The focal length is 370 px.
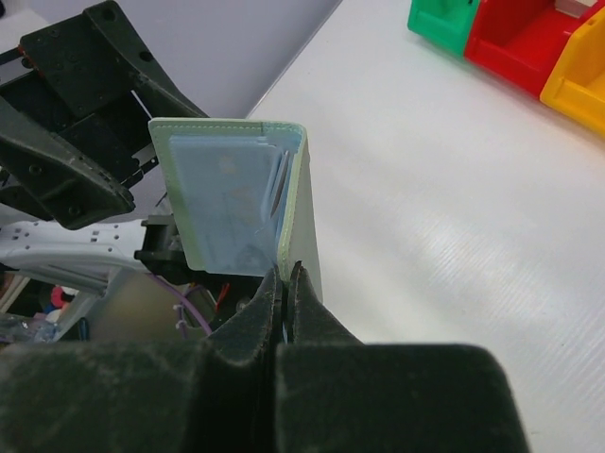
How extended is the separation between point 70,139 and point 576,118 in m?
0.441

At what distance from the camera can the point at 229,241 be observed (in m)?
0.217

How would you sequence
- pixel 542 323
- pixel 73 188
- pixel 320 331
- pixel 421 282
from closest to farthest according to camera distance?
pixel 320 331 → pixel 73 188 → pixel 542 323 → pixel 421 282

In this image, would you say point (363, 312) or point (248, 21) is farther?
point (248, 21)

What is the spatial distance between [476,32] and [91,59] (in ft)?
1.368

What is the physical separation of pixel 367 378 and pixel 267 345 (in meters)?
0.048

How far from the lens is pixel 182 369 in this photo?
33 millimetres

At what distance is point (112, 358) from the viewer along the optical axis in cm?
3.4

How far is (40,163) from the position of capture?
7.75 inches

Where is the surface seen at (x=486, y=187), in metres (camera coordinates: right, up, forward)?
(0.204, 0.047, 0.416)

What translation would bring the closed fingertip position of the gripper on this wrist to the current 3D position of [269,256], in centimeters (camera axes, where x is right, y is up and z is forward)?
(-1.5, 0.3, 7.3)

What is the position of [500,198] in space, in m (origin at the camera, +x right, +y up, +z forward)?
(0.213, 0.033, 0.403)

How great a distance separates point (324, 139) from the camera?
589mm

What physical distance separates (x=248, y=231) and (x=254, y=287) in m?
0.354

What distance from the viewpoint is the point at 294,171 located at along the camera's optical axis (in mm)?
153

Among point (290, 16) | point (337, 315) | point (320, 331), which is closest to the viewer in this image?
point (320, 331)

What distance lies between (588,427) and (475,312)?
0.121 metres

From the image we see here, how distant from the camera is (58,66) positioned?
0.717 ft

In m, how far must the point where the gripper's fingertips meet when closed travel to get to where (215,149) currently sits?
0.077

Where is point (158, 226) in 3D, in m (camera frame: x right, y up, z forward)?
(-0.197, 0.002, 0.497)

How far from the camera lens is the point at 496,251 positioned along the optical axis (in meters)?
0.384

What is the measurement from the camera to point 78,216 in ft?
0.712

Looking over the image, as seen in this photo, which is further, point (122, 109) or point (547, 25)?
point (547, 25)

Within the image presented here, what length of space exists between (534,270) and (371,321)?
177mm

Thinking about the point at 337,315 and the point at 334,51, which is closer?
the point at 337,315

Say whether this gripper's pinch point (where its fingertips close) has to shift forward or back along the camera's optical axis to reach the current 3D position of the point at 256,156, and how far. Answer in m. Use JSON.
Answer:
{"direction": "forward", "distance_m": 0.033}

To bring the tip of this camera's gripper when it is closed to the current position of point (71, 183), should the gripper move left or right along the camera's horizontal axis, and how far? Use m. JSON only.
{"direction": "left", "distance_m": 0.124}
